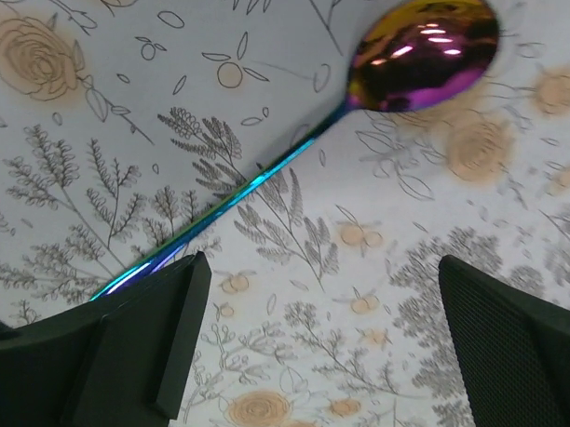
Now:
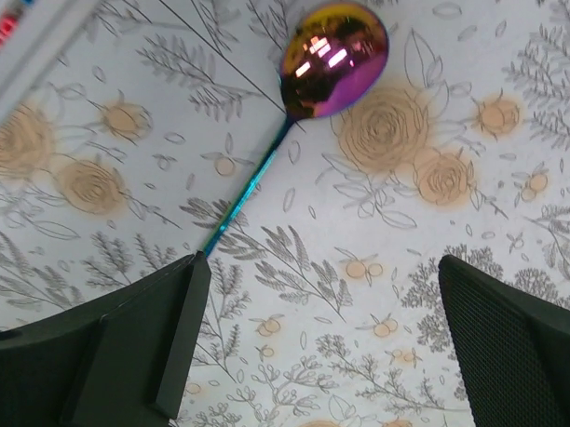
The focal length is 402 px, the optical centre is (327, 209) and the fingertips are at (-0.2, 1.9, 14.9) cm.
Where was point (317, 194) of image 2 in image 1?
[334, 137]
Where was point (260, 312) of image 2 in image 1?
[229, 264]
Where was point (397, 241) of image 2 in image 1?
[406, 211]
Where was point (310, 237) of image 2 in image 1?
[311, 187]
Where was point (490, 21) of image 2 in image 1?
out of view
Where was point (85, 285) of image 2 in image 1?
[4, 193]
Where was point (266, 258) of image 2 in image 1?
[253, 202]
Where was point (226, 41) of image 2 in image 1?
out of view
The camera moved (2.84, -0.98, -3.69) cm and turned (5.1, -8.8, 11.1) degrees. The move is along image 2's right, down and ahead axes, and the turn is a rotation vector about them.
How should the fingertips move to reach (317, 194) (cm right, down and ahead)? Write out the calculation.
In image 1: (334, 137)
Lens distortion: small
Without the rotation = (334, 137) rotated by (-5.1, 8.8, -11.1) degrees = (385, 167)
Disparity in x = 385 − 317 = 68 px
Pixels from centre = 385 − 327 = 58 px
Depth = (focal length × move right − pixels from centre × move ahead) / disparity = (402 × 2.84 − 58 × (-3.69)) / 68 = (1141.68 − (-214.02)) / 68 = 1355.7 / 68 = 19.9 cm
Right of the camera = (x − centre x) × depth / focal length = (317 − 327) × 19.9 / 402 = -0.5 cm
Down from the camera = (y − centre y) × depth / focal length = (194 − 209) × 19.9 / 402 = -0.7 cm
From the fingertips = (right, down, depth) − fingertips = (-0.5, -0.7, 19.9) − (-0.2, 1.9, 14.9) = (-0.3, -2.6, 5.0) cm
Between the fingers? no
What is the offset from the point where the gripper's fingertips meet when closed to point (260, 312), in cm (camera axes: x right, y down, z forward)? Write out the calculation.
In image 1: (229, 264)
Lens distortion: small
Without the rotation = (229, 264) rotated by (-5.1, 8.8, -11.1) degrees = (307, 311)
Disparity in x = 307 − 260 = 47 px
Pixels from centre = 307 − 327 = -20 px
Depth = (focal length × move right − pixels from centre × move ahead) / disparity = (402 × 2.84 − (-20) × (-3.69)) / 47 = (1141.68 − 73.8) / 47 = 1067.88 / 47 = 22.7 cm
Right of the camera = (x − centre x) × depth / focal length = (260 − 327) × 22.7 / 402 = -3.8 cm
Down from the camera = (y − centre y) × depth / focal length = (312 − 209) × 22.7 / 402 = 5.8 cm
From the fingertips = (right, down, depth) − fingertips = (-3.8, 5.8, 22.7) − (-0.2, 1.9, 14.9) = (-3.6, 3.9, 7.8) cm
Between the fingers? no
